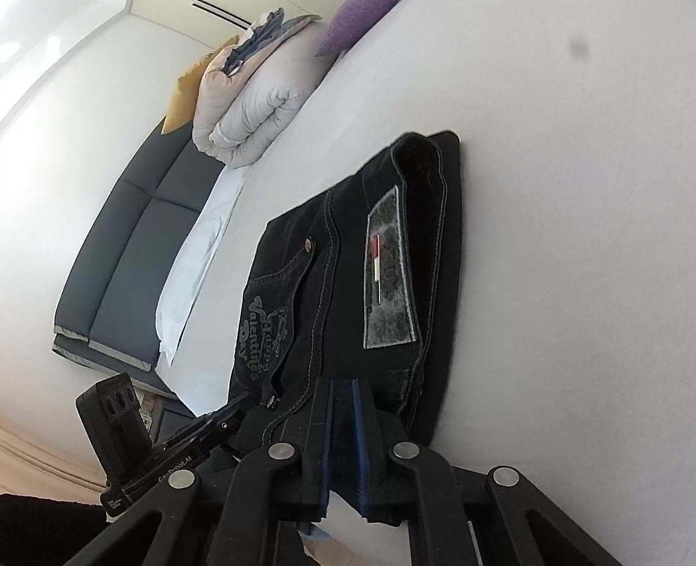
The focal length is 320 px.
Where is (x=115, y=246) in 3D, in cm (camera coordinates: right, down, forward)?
(-127.2, -22.3, 143.8)

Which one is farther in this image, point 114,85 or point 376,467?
point 114,85

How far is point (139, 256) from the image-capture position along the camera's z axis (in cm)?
149.8

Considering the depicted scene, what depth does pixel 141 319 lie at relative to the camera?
4.679ft

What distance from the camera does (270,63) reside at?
3.218 ft

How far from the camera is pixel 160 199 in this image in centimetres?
162.7

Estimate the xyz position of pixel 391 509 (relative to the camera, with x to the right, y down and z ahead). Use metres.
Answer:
(0.010, 0.052, 0.061)

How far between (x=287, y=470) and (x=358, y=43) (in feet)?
3.767

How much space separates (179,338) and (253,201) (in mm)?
638

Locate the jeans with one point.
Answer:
(350, 258)

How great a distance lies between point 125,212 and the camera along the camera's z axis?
150.5 cm

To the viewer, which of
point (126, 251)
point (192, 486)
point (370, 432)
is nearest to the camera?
point (192, 486)

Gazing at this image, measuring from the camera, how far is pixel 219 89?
0.978m

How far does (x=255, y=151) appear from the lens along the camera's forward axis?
1287 millimetres

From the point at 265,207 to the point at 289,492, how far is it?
2.334 ft

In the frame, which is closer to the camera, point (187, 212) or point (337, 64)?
point (337, 64)

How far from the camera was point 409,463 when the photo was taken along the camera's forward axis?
7.1cm

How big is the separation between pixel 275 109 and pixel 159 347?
125.6 centimetres
